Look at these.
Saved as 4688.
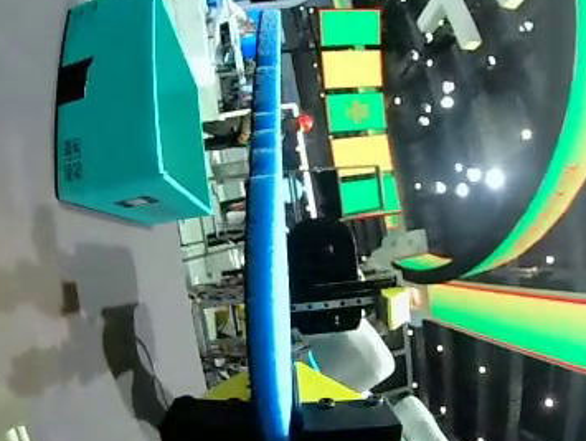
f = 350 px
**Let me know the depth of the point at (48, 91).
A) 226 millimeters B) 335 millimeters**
B

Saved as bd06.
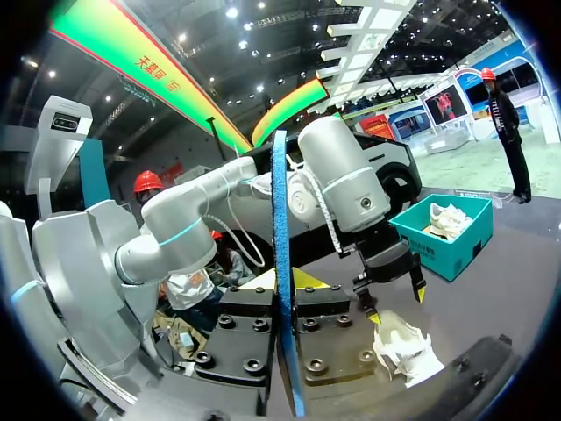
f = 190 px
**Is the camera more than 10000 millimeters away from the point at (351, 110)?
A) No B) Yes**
A

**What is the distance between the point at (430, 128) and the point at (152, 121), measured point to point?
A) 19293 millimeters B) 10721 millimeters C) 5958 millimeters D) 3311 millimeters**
B

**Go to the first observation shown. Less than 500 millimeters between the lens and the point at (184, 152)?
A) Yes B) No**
B

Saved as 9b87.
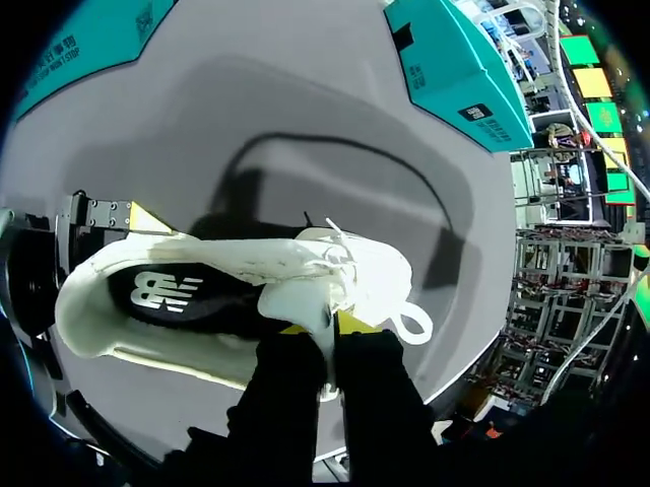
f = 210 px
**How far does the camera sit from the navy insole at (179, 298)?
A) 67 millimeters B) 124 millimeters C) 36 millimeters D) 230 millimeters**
B

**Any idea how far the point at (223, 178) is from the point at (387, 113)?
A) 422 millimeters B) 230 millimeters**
B

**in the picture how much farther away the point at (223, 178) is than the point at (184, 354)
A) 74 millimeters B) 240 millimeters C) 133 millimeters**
A

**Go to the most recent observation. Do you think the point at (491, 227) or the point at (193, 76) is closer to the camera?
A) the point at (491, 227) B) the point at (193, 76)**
B

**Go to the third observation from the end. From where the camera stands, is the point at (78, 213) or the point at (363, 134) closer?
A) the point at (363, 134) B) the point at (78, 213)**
B

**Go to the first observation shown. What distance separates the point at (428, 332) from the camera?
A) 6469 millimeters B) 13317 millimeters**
A

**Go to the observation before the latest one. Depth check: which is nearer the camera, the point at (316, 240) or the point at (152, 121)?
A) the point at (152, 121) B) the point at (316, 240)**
B

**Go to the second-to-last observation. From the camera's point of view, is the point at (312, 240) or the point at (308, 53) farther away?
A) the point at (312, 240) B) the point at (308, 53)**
B

